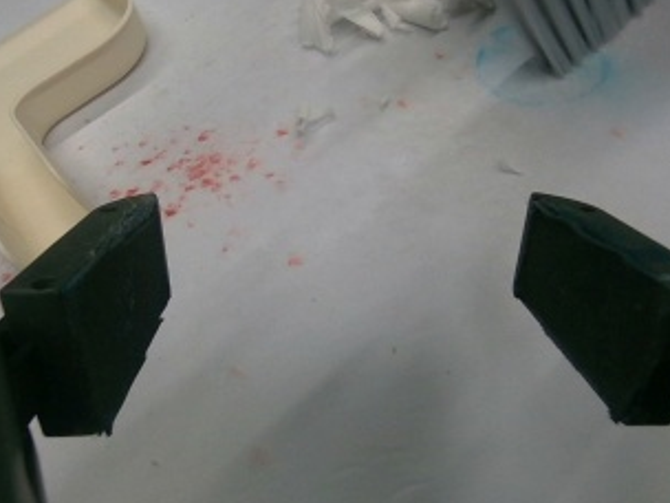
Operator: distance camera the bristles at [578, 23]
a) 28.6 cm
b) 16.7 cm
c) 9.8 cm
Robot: b
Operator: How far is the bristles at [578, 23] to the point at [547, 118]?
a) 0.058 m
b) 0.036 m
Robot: b
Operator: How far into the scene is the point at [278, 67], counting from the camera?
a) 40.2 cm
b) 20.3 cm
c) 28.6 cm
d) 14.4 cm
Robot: b
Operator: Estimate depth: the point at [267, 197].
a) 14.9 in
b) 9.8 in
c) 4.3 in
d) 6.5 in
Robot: d
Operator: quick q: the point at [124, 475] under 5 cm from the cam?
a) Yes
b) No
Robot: b
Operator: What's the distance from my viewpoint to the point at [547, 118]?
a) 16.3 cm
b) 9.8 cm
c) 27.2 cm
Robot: a
